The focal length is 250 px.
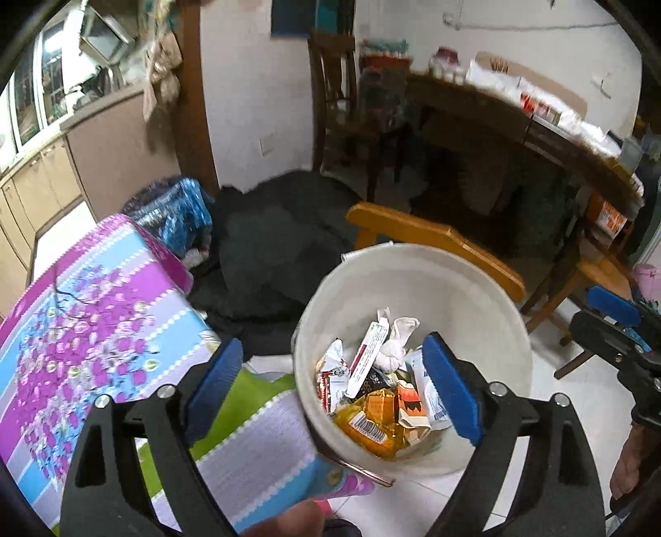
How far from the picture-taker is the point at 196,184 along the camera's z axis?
2.577 ft

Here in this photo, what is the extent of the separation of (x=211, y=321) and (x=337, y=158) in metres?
1.314

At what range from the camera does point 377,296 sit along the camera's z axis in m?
0.341

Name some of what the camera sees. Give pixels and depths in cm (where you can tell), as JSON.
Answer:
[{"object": "red-and-white carton", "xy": [370, 355], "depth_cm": 35.2}, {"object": "flowered tablecloth", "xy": [95, 322]}, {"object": "white cloth wad", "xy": [395, 349], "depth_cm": 38.1}, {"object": "white bucket", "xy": [413, 264], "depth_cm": 30.6}, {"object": "snack bag", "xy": [333, 364], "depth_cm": 31.3}]

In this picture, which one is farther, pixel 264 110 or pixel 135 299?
pixel 264 110

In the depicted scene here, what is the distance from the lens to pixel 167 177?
3.292 ft

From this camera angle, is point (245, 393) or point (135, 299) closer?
point (245, 393)

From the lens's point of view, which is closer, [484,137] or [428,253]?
[428,253]

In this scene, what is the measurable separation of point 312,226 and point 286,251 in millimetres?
145

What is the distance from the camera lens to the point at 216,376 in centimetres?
8.3

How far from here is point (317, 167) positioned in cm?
148.1

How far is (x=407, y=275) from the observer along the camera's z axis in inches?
12.51

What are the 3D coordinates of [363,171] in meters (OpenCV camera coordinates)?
(0.205, -0.685, 1.607)

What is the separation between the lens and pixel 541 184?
485 mm

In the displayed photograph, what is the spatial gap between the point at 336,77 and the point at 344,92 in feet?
0.462

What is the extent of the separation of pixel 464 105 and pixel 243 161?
97.6 cm

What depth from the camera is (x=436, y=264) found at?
29.8cm

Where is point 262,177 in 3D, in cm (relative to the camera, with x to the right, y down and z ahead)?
(-36.8, -50.0, 122.8)
